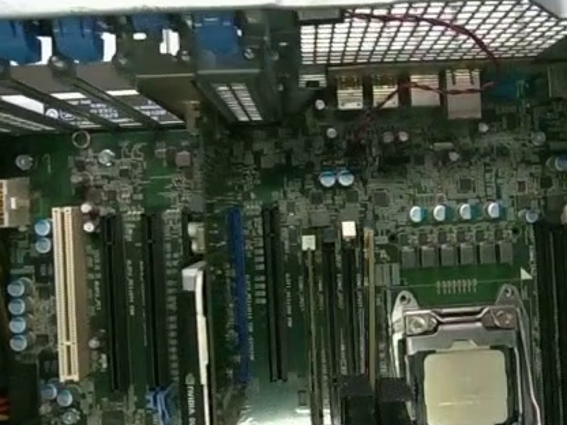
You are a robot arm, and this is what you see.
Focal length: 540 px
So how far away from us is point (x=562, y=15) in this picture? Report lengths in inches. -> Its depth is about 5.7 inches.
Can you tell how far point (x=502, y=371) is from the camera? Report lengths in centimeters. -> About 27.3 centimeters.
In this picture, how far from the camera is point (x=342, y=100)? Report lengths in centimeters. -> Estimated at 26.8 centimeters.
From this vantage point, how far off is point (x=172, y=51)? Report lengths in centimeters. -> Maybe 17.7 centimeters.
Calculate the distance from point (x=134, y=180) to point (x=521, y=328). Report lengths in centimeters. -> That's roughly 21.7 centimeters.
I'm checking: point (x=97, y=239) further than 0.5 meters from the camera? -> no
